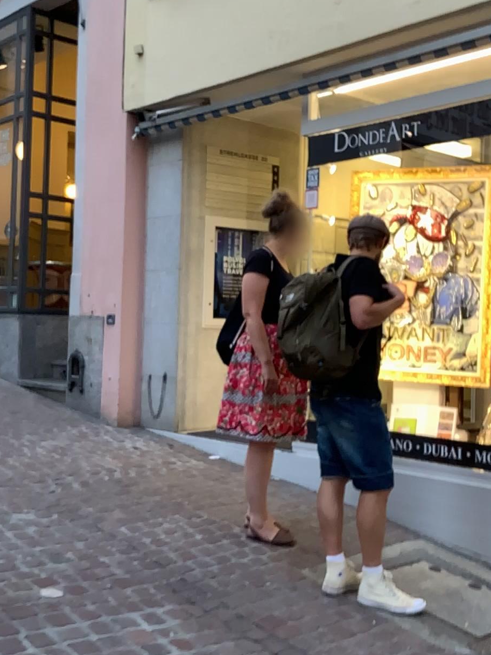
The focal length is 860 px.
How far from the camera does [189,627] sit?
3276 millimetres

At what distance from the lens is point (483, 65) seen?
4.41 m

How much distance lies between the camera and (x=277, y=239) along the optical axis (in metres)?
4.40

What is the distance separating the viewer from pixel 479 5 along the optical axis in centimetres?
421

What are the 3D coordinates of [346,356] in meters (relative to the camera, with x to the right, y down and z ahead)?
(0.43, 0.13, 3.69)

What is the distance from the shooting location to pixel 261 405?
14.0ft

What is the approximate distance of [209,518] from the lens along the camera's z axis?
4520 mm

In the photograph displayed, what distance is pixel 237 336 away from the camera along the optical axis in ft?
14.4

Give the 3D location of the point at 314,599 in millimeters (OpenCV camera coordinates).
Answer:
(291, 1147, 3665)

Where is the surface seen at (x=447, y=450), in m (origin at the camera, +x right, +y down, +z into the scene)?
(1.10, 0.66, 4.65)

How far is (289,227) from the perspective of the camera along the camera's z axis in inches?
174

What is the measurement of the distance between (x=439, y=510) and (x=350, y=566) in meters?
0.90

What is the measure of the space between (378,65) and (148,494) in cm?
270

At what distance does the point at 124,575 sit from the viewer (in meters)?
3.68
